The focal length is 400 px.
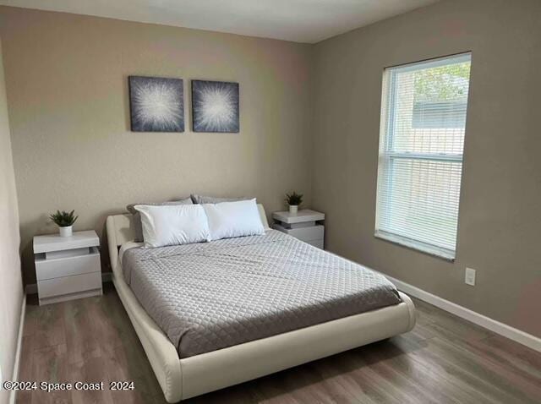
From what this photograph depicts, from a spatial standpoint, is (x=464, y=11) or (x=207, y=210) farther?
(x=207, y=210)

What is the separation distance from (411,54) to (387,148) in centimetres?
83

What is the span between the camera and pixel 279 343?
224 cm

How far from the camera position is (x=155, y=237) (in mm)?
3428

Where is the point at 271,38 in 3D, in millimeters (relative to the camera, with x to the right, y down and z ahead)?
(13, -1737, 4293)

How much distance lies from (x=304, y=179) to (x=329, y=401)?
291 centimetres

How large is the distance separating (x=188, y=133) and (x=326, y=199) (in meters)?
1.68

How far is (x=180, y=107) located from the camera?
3930 millimetres

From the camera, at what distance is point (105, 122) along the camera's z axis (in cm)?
369

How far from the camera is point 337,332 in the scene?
2418mm

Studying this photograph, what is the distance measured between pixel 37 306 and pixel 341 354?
2.46m

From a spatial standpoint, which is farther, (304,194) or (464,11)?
(304,194)

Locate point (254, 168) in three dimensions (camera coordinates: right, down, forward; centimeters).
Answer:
(-17, -37, 444)

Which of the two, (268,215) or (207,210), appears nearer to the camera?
(207,210)

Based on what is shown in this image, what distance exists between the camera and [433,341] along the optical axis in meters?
2.77

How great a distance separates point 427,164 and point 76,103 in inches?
121

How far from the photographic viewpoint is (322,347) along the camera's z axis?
2.38 metres

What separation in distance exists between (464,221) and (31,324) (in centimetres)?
331

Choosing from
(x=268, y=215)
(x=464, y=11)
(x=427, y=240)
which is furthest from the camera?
(x=268, y=215)

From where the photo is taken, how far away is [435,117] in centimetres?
326

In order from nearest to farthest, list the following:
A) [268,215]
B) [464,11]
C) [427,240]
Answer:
[464,11] → [427,240] → [268,215]

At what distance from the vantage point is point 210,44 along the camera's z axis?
4.02m

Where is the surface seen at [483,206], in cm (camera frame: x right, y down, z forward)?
(153, 3, 290)
